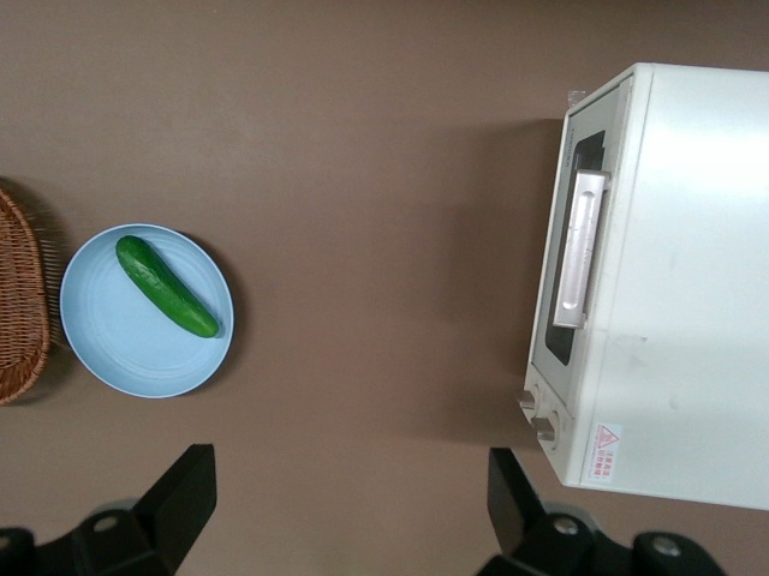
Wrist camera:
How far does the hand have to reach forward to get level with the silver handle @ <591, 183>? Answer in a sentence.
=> Only counting the approach direction, the silver handle @ <591, 183> is forward of the fingertip plane by 0.241m.
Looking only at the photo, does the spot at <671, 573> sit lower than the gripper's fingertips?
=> Yes.
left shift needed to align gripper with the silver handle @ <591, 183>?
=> no
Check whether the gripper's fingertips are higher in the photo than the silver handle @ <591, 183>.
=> No.
